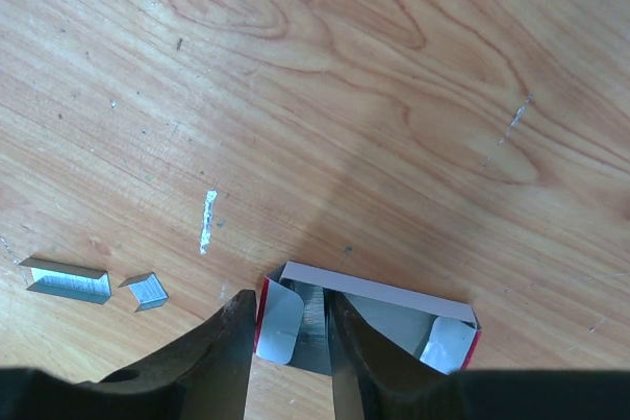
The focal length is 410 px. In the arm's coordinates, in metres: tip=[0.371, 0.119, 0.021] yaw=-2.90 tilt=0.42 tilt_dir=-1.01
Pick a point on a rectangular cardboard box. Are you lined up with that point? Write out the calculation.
Rectangular cardboard box: pixel (434, 328)
Going straight down, the gripper lands at: (290, 300)
Error right in the image ≈ 0.051 m
Error up in the image ≈ -0.004 m
Image right, in the arm's axes = (cos(yaw), sin(yaw)) = (cos(-2.90), sin(-2.90)) = (-0.971, -0.239)
Image up, in the arm's axes = (-sin(yaw), cos(yaw)) = (0.239, -0.971)
Move = error right * image right + error up * image up = 0.051 * (-0.971, -0.239) + (-0.004) * (0.239, -0.971) = (-0.050, -0.008) m
Target = tip + move = (0.371, 0.119) + (-0.050, -0.008) = (0.321, 0.111) m
Length of the move = sqrt((-0.050)^2 + (-0.008)^2) = 0.051 m
Lined up (within 0.02 m)? 0.051 >= 0.02, so no
